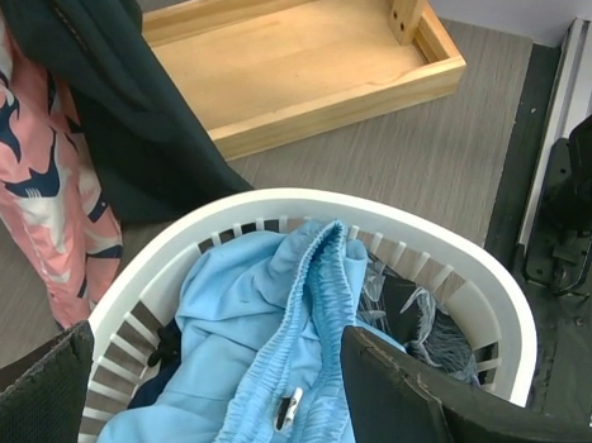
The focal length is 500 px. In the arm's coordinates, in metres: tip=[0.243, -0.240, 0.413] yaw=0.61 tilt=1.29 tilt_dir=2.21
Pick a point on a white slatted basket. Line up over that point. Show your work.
White slatted basket: pixel (481, 295)
Going straight down, the gripper lands at: (259, 428)
Offset right in the picture ≈ 0.190 m
Offset up in the picture ≈ 0.104 m
Picture right, in the arm's axes = (cos(yaw), sin(yaw)) = (cos(0.61), sin(0.61)) = (0.820, 0.573)
Picture up, in the arm's axes = (-sin(yaw), cos(yaw)) = (-0.573, 0.820)
Move = offset right × picture right + offset up × picture up = 0.190 × (0.820, 0.573) + 0.104 × (-0.573, 0.820) = (0.096, 0.194) m
Target = tip + move = (0.243, -0.240) + (0.096, 0.194) = (0.339, -0.046) m
Length of the move = √(0.096² + 0.194²) = 0.216 m
Lined up before moving (within 0.02 m)? 0.216 ≥ 0.02, so no
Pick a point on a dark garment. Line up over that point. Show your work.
Dark garment: pixel (72, 19)
Going straight down, the gripper lands at: (259, 428)
Offset right in the picture ≈ -0.106 m
Offset up in the picture ≈ 0.235 m
Picture right, in the arm's axes = (cos(yaw), sin(yaw)) = (cos(0.61), sin(0.61)) = (0.820, 0.573)
Picture up, in the arm's axes = (-sin(yaw), cos(yaw)) = (-0.573, 0.820)
Move = offset right × picture right + offset up × picture up = -0.106 × (0.820, 0.573) + 0.235 × (-0.573, 0.820) = (-0.222, 0.132) m
Target = tip + move = (0.243, -0.240) + (-0.222, 0.132) = (0.021, -0.108) m
Length of the move = √((-0.222)² + 0.132²) = 0.258 m
Lined up before moving (within 0.02 m)? 0.258 ≥ 0.02, so no
